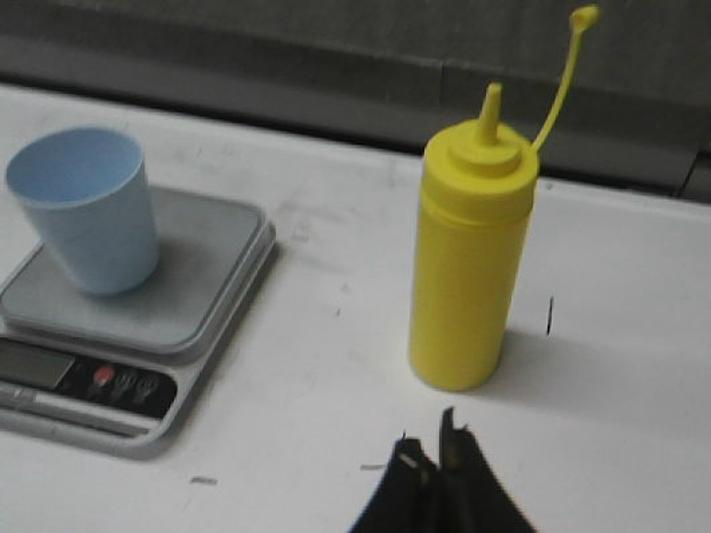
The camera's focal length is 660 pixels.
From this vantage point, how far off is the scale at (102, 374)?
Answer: roughly 41.2 cm
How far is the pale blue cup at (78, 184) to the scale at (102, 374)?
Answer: roughly 12.2 cm
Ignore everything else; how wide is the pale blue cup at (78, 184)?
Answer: roughly 7.2 cm
